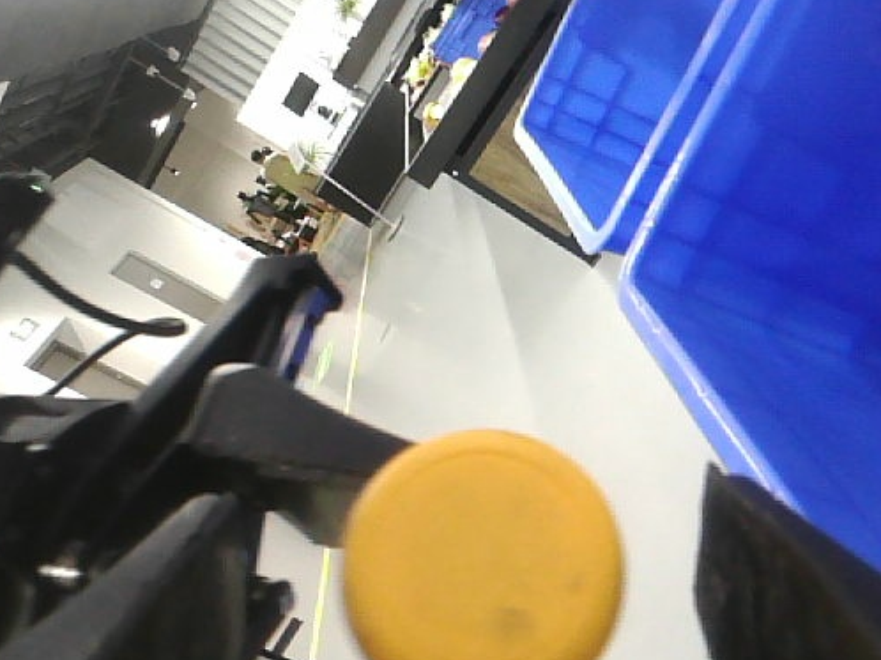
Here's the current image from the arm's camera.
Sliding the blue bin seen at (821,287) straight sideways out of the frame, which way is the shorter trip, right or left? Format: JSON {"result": "right"}
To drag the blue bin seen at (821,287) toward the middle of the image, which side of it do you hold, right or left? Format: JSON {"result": "left"}
